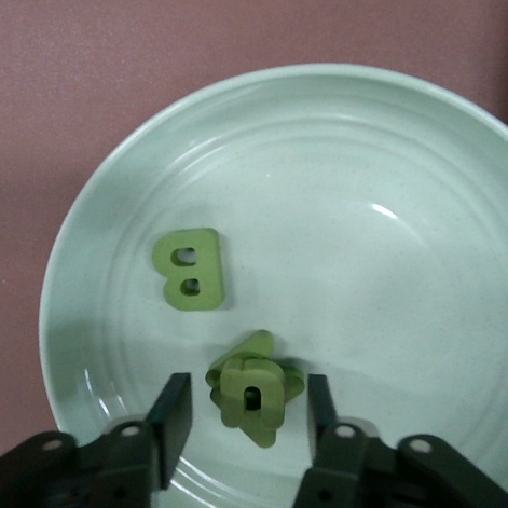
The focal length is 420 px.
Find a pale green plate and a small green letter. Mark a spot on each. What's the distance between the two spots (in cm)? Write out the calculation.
Pale green plate: pixel (411, 251), depth ≈ 16.0 cm
Small green letter: pixel (186, 255), depth ≈ 16.3 cm
Offset across the image ≈ 8.7 cm
Depth offset = 16.3 - 16.0 = 0.3 cm
Straight-line distance = √(offset across the image² + depth offset²) = √(8.7² + 0.3²) = 8.7 cm
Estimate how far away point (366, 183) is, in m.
0.156
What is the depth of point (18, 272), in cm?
17.5
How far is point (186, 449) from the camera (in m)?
0.179
